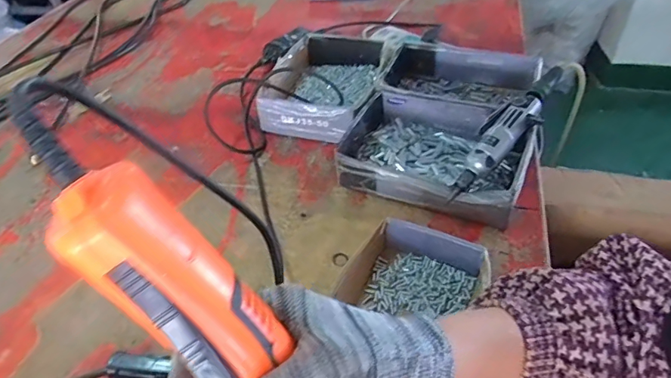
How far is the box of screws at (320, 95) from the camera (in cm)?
83.5
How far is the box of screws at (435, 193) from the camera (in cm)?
66.9
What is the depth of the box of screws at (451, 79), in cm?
77.5
